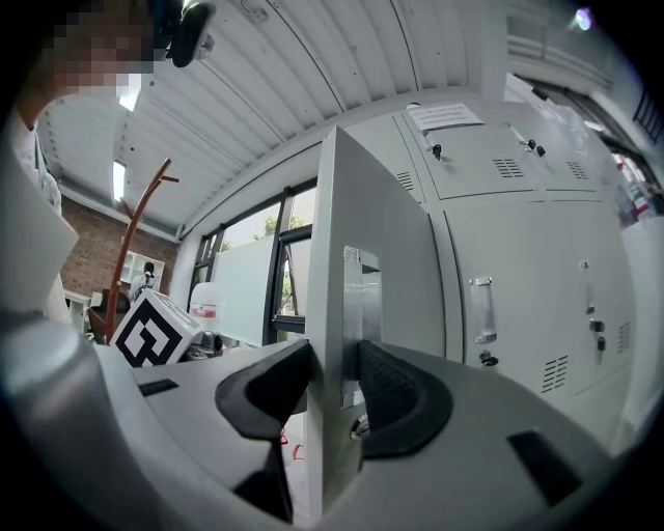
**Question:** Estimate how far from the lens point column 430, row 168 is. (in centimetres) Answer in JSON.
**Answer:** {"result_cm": 31.1}

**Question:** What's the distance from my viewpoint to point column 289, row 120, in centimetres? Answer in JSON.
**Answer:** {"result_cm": 123.1}

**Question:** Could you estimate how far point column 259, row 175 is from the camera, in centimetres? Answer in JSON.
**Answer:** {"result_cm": 165.6}

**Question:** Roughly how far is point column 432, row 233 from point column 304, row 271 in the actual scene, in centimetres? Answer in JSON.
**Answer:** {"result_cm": 131.5}

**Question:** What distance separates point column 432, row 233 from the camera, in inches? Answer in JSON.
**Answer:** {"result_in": 10.6}

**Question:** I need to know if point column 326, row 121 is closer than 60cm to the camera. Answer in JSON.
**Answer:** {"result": false}

